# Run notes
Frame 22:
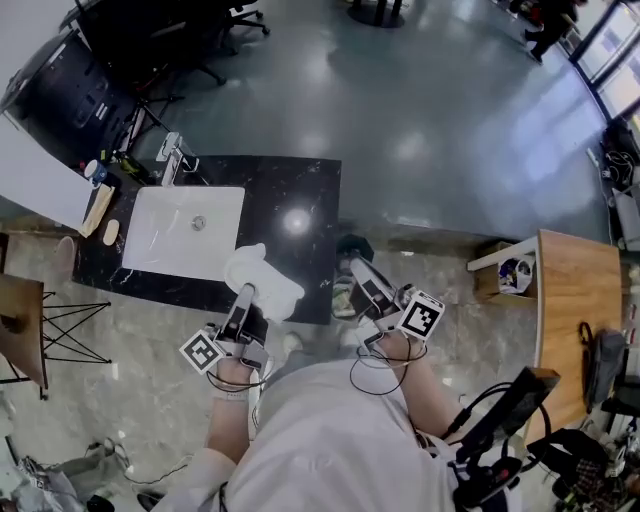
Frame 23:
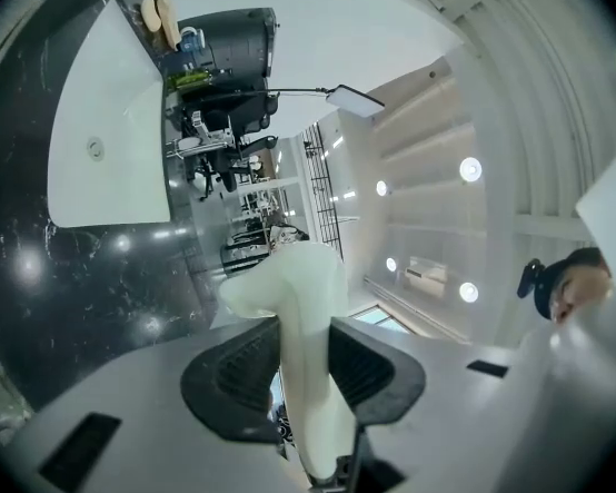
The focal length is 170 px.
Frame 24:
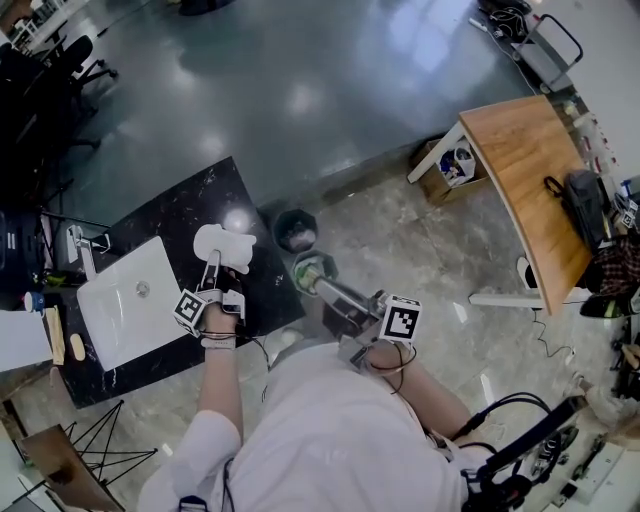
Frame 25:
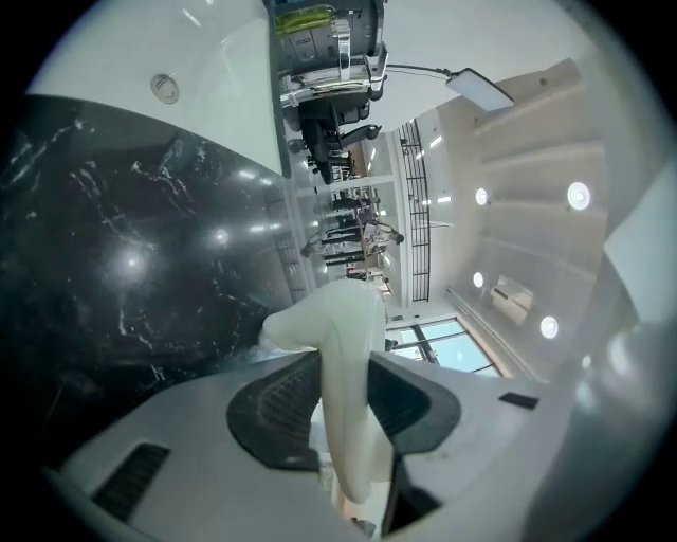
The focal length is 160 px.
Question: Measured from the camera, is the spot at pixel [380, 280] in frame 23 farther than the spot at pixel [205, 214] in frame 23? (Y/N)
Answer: Y.

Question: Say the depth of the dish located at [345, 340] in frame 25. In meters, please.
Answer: About 0.10 meters.

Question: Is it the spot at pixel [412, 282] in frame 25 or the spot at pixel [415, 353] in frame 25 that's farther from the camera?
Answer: The spot at pixel [412, 282] in frame 25.

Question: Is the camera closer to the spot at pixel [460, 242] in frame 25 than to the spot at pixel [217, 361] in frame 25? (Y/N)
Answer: N.

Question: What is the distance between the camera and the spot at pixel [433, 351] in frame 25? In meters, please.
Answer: About 4.69 meters.

